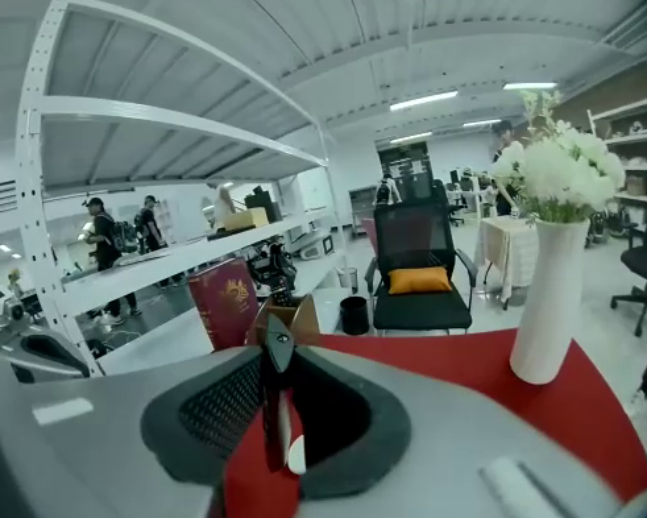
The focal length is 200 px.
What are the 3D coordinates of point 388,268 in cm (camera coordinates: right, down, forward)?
(43.1, 6.2, 134.1)

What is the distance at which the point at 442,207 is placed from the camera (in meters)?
1.22

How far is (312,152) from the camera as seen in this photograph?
4211 mm

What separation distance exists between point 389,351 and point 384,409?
0.38 m

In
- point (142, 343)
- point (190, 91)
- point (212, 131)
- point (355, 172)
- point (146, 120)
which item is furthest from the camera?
point (355, 172)

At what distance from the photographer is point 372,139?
4805mm

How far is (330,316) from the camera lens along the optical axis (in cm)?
162.7

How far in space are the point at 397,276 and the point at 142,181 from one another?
5.175 ft

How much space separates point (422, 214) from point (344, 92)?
2995mm

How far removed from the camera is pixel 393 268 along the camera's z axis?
1.33 metres

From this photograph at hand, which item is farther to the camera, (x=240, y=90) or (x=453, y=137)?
(x=453, y=137)

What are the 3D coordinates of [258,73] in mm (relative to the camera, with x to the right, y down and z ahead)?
(-695, -2344, 1835)

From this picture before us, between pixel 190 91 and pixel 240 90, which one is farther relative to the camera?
pixel 240 90

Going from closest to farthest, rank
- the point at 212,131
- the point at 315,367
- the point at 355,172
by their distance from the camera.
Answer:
1. the point at 315,367
2. the point at 212,131
3. the point at 355,172

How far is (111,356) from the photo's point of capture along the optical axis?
0.51 m

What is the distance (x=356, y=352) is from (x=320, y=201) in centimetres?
482.7

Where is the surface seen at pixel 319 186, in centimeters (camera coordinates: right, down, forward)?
(-6.4, -182.1, 486.6)

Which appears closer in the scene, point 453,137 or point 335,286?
point 335,286

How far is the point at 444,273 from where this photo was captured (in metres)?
1.18

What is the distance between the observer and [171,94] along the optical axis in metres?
0.66

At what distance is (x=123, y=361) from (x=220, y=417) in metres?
0.92

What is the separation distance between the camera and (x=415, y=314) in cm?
101.0

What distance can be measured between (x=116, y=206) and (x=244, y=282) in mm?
5976
